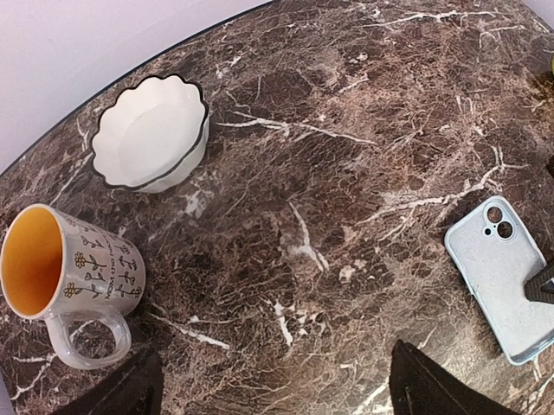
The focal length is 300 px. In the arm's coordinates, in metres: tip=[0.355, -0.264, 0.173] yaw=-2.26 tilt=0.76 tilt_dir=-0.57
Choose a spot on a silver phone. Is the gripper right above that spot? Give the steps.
Silver phone: pixel (491, 246)
Spot straight below the gripper: (296, 331)
Error right in the image ≈ 0.195 m
Error up in the image ≈ 0.060 m
Image right, in the arm's axes = (cos(yaw), sin(yaw)) = (cos(-2.26), sin(-2.26)) = (-0.636, -0.772)
Image up, in the arm's axes = (-sin(yaw), cos(yaw)) = (0.772, -0.636)
Move = error right × image right + error up × image up = 0.195 × (-0.636, -0.772) + 0.060 × (0.772, -0.636) = (-0.078, -0.189) m
Goal = tip + move = (0.355, -0.264) + (-0.078, -0.189) = (0.277, -0.453) m
Length of the move = √((-0.078)² + (-0.189)²) = 0.204 m
Lined up (within 0.02 m)? 0.204 ≥ 0.02, so no
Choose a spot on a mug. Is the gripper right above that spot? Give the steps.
Mug: pixel (67, 271)
Spot straight below the gripper: (296, 331)
Error right in the image ≈ -0.143 m
Error up in the image ≈ 0.037 m
Image right, in the arm's axes = (cos(yaw), sin(yaw)) = (cos(-2.26), sin(-2.26)) = (-0.636, -0.772)
Image up, in the arm's axes = (-sin(yaw), cos(yaw)) = (0.772, -0.636)
Move = error right × image right + error up × image up = -0.143 × (-0.636, -0.772) + 0.037 × (0.772, -0.636) = (0.120, 0.087) m
Goal = tip + move = (0.355, -0.264) + (0.120, 0.087) = (0.475, -0.177) m
Length of the move = √(0.120² + 0.087²) = 0.148 m
Lined up (within 0.02 m)? 0.148 ≥ 0.02, so no
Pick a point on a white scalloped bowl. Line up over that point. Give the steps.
White scalloped bowl: pixel (149, 144)
Spot straight below the gripper: (296, 331)
Error right in the image ≈ -0.156 m
Error up in the image ≈ 0.193 m
Image right, in the arm's axes = (cos(yaw), sin(yaw)) = (cos(-2.26), sin(-2.26)) = (-0.636, -0.772)
Image up, in the arm's axes = (-sin(yaw), cos(yaw)) = (0.772, -0.636)
Move = error right × image right + error up × image up = -0.156 × (-0.636, -0.772) + 0.193 × (0.772, -0.636) = (0.248, -0.002) m
Goal = tip + move = (0.355, -0.264) + (0.248, -0.002) = (0.603, -0.266) m
Length of the move = √(0.248² + (-0.002)²) = 0.248 m
Lined up before moving (within 0.02 m)? 0.248 ≥ 0.02, so no
